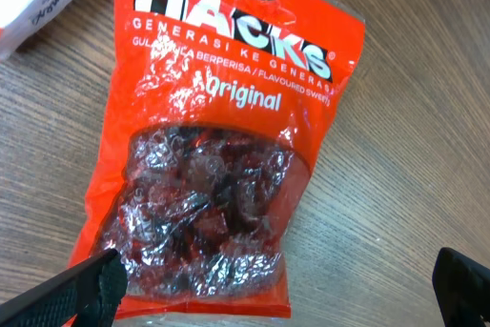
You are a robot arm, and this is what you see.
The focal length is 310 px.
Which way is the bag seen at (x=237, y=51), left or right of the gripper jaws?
Easy: left.
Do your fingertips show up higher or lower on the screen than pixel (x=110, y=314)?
The fingertips are higher in the photo.
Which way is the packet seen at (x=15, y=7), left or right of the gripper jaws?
Easy: left.
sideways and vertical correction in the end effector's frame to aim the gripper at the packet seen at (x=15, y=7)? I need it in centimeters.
Go 7.3 centimeters left and 7.2 centimeters up.
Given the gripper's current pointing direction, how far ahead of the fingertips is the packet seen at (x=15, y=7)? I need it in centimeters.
Roughly 2.5 centimeters ahead of the tips.
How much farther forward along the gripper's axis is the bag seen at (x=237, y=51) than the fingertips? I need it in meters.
0.048 meters along the approach axis.
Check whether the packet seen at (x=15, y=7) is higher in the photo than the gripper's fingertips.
Yes.
